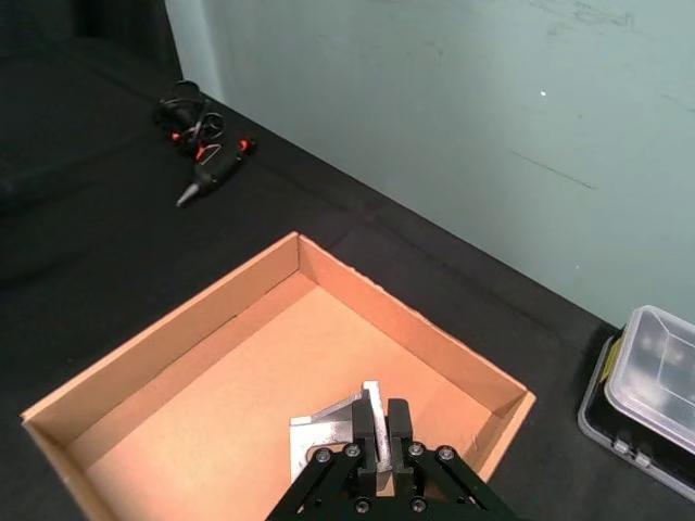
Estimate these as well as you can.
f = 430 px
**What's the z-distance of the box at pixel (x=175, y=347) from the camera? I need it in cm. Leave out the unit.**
28.4

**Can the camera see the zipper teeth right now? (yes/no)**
No.

